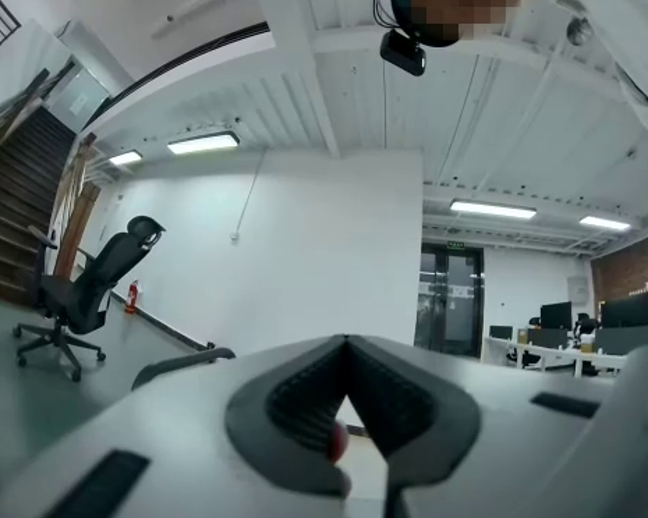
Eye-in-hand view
Question: The surface at column 478, row 99 is how far from the camera in metres?
Answer: 1.20 m

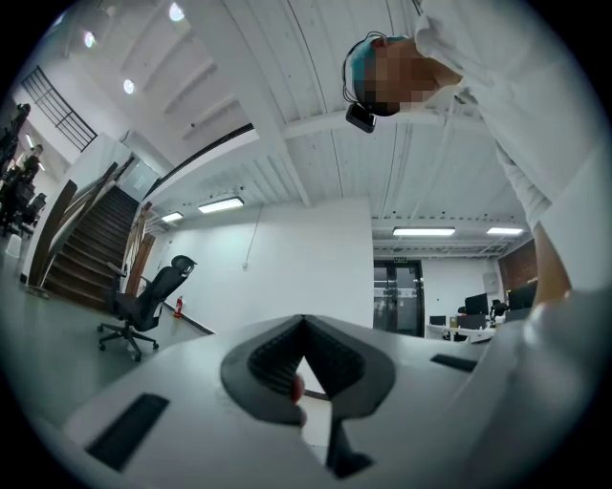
Question: The surface at column 376, row 193 is how far from the camera in metres?
Answer: 2.12 m

